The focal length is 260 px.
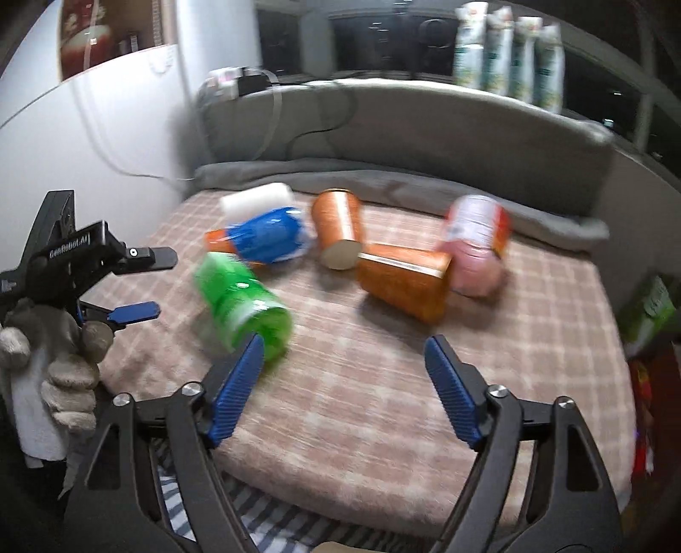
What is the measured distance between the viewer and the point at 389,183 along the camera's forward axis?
0.391m

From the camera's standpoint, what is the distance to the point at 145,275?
1.065ft

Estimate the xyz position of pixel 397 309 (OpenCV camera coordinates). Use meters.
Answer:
(0.057, 0.041, 0.263)

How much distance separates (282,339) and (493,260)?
206mm

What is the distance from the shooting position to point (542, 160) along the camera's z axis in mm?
294

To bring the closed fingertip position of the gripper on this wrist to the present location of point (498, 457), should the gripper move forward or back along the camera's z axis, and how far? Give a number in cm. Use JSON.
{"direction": "back", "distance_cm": 8.4}

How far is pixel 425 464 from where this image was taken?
0.149 meters

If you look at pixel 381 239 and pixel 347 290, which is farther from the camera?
pixel 381 239

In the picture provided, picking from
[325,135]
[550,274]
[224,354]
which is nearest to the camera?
[224,354]

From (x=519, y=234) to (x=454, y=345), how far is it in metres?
0.242

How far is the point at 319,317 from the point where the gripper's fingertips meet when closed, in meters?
0.136

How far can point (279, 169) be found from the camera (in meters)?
0.464

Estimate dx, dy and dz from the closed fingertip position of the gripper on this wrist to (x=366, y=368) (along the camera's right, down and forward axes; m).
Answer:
(0.021, 0.050, 0.088)

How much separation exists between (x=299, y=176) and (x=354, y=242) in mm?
238

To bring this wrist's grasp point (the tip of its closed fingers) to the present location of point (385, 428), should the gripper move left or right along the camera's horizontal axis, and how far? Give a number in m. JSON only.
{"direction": "right", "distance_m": 0.033}

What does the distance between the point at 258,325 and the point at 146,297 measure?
8.97 inches

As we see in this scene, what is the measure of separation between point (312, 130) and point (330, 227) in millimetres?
244

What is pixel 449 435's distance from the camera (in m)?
0.164

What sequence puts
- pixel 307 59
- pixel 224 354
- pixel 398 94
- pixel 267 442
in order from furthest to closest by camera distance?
pixel 307 59
pixel 398 94
pixel 224 354
pixel 267 442

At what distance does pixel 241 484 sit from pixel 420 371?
7.06 inches

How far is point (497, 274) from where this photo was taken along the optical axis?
0.733 feet

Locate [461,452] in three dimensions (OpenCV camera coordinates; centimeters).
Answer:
(9.2, 14.2, 15.1)

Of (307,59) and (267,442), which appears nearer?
(267,442)

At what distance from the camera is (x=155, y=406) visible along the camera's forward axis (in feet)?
0.210

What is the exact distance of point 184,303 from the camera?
0.282 m

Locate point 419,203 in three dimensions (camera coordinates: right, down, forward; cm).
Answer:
(11.9, -10.1, 38.1)

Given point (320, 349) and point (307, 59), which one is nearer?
point (320, 349)
